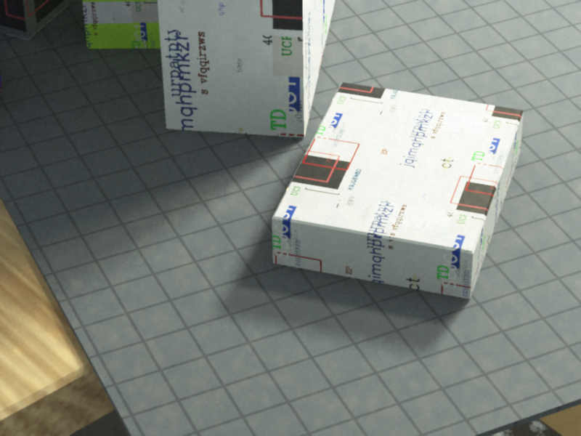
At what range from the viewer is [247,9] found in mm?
660

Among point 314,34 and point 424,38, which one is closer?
point 314,34

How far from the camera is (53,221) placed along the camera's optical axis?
65.3 centimetres

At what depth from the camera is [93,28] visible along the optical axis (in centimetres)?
74.3

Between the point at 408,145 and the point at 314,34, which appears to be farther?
the point at 314,34

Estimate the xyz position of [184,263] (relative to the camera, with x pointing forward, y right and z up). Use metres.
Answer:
(0.632, -0.039, -0.017)

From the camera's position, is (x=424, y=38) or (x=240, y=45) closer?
(x=240, y=45)

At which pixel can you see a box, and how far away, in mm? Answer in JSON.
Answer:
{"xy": [399, 190], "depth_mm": 628}

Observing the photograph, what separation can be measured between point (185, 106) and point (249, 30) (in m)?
0.046

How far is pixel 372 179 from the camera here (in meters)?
0.634

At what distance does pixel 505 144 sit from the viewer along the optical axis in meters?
0.651

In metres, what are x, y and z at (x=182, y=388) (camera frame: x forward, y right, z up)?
(0.578, -0.036, -0.058)

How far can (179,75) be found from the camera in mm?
683

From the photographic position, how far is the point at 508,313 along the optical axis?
60.7 cm

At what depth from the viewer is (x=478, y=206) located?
62.0cm

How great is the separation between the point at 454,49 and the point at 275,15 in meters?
0.116

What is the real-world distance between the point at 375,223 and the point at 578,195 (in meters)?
0.095

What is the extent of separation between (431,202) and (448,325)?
48 mm
